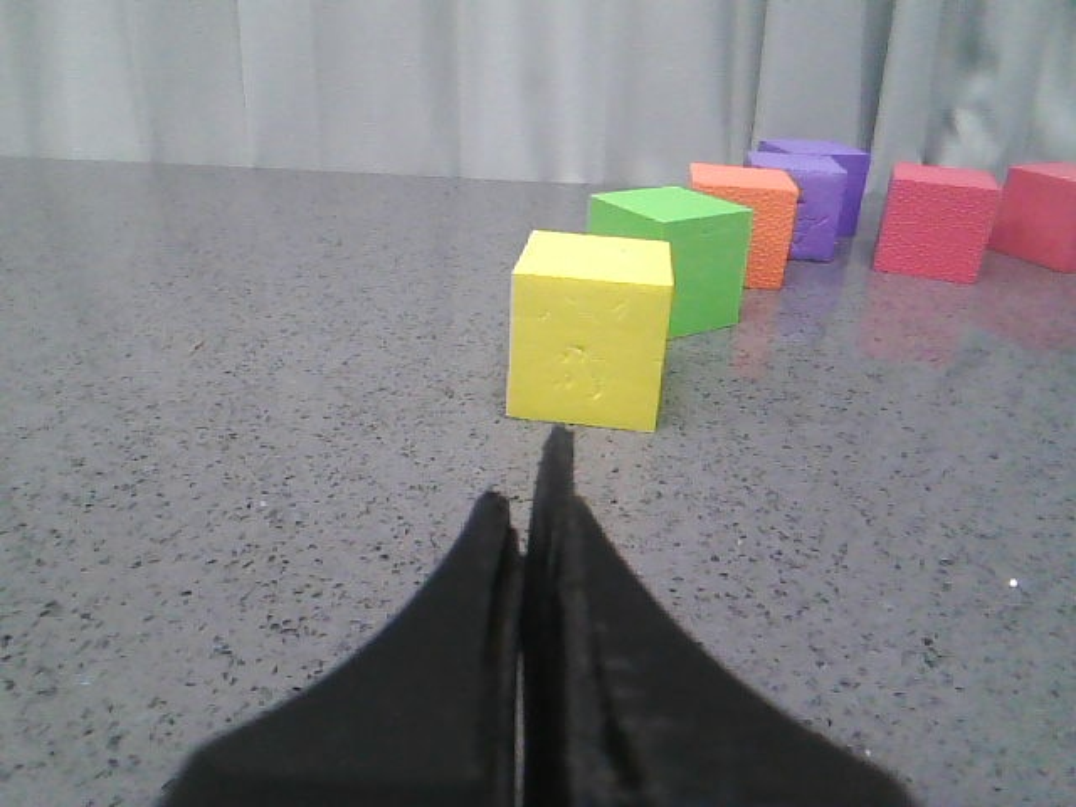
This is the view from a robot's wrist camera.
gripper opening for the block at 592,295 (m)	0.059
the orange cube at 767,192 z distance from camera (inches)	18.7
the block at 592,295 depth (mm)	307
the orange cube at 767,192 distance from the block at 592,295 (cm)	21.4
